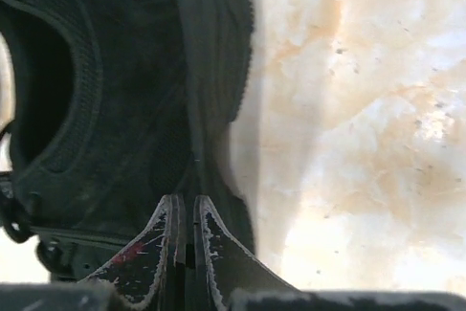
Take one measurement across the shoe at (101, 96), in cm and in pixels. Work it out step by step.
Real size ~ 10.9 cm
Edges: (15, 102), (243, 87)
Size in pixels = sqrt((243 - 15)**2 + (102 - 87)**2) = 228 px
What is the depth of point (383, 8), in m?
0.171
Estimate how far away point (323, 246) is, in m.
0.200
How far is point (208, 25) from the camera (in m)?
0.188
